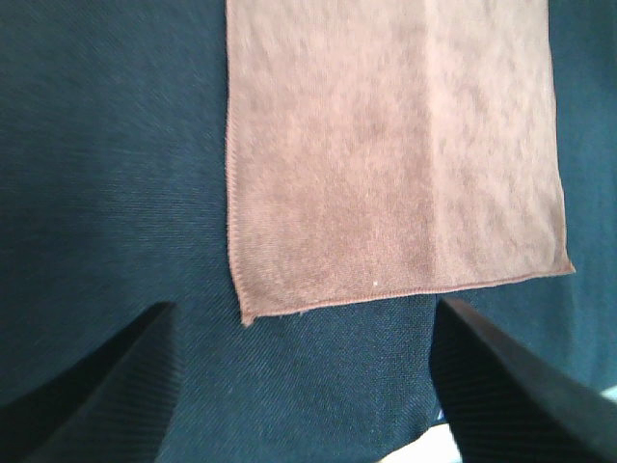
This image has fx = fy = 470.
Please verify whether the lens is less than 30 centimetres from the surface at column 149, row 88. yep
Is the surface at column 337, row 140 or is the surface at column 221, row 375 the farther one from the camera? surface at column 337, row 140
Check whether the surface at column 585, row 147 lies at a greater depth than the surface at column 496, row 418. yep
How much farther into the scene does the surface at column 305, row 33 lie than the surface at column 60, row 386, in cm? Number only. 19.4
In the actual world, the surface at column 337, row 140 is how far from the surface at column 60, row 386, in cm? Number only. 22.2
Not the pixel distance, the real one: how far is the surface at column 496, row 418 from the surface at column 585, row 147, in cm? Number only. 46.6
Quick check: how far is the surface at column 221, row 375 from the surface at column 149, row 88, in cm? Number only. 13.7
